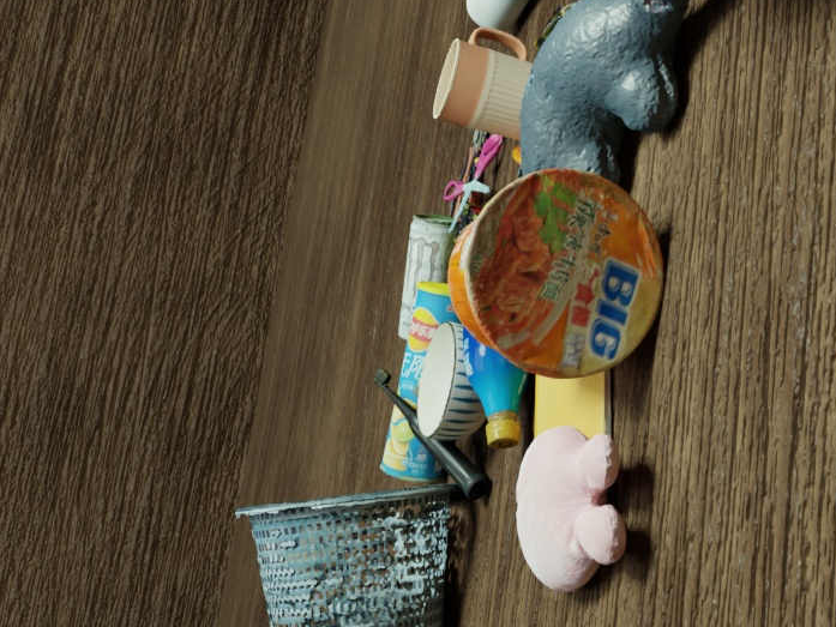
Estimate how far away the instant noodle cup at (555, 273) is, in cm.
82.7
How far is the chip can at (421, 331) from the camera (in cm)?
120.8
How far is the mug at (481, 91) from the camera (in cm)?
111.9
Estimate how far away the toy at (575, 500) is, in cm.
80.7
